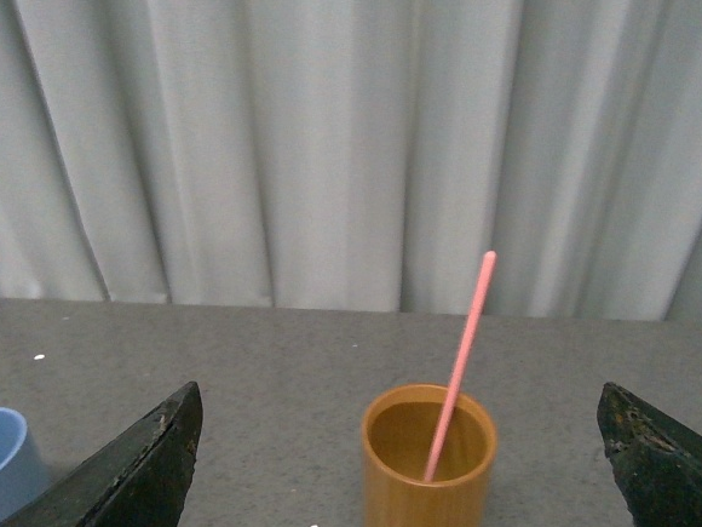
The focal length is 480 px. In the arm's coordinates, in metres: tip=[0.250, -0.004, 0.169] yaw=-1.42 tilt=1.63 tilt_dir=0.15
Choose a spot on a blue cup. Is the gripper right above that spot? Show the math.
Blue cup: at (5, 471)
Going straight down, the gripper lands: below the picture
Offset right in the picture: about -0.223 m
Offset up in the picture: about 0.129 m
Picture right, in the arm's axes = (cos(yaw), sin(yaw)) = (cos(-1.42), sin(-1.42)) = (0.150, -0.989)
Picture up, in the arm's axes = (-sin(yaw), cos(yaw)) = (0.989, 0.150)
Move = offset right * picture right + offset up * picture up = -0.223 * (0.150, -0.989) + 0.129 * (0.989, 0.150) = (0.094, 0.240) m
Target = tip + move = (0.250, -0.004) + (0.094, 0.240) = (0.344, 0.236) m
Distance to move = sqrt(0.094^2 + 0.240^2) = 0.258 m
Lined up (within 0.02 m)? 0.258 >= 0.02, so no
